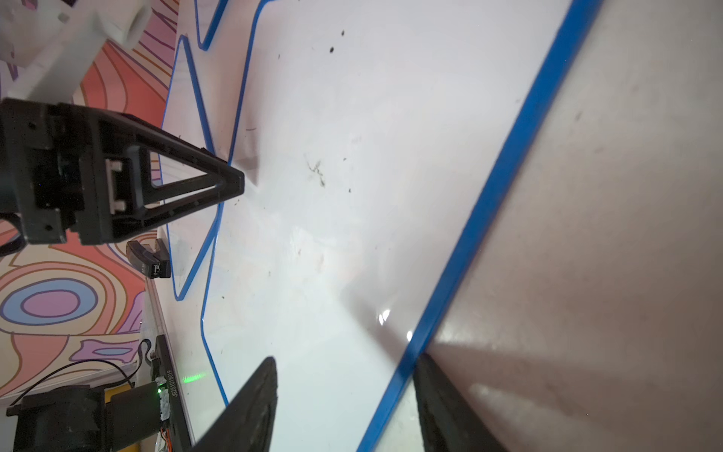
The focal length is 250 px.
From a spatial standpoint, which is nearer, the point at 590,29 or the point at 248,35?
the point at 590,29

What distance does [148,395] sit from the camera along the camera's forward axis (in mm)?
353

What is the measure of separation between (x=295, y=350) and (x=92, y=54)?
20.4 centimetres

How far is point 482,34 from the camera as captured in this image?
85 mm

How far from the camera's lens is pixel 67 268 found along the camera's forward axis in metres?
0.49

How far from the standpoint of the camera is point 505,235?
8.2 centimetres

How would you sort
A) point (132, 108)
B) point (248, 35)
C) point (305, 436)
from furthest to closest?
point (132, 108) > point (248, 35) > point (305, 436)

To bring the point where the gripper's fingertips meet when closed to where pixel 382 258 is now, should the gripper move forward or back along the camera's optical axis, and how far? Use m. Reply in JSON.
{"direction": "forward", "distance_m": 0.020}

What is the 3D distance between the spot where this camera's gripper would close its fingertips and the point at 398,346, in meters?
0.03

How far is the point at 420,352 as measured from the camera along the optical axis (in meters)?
0.10

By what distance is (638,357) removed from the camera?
6.2 centimetres

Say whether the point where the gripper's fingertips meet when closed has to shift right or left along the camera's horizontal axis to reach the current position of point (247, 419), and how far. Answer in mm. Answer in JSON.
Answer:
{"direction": "left", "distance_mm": 27}

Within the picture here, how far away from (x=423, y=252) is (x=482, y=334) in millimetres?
33

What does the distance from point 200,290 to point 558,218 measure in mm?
335

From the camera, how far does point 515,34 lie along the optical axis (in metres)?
0.08

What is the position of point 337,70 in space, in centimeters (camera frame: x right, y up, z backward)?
(-0.6, 7.7, -13.5)

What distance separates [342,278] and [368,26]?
11.5 cm

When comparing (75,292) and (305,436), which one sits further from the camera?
(75,292)

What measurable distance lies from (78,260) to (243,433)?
2.185ft

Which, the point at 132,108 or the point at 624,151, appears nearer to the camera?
the point at 624,151

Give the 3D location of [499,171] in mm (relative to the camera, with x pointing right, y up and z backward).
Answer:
(49, 16, -82)

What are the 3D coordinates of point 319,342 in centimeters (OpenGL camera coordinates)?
(-1.7, -6.2, -14.5)

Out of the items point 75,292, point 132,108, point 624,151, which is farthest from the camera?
point 75,292

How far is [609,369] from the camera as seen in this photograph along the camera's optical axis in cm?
6.6

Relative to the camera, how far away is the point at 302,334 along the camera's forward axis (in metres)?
0.16

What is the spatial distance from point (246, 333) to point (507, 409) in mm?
189

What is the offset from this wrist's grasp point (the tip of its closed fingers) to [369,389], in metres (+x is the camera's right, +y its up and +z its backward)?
(0.009, -0.022, -0.026)
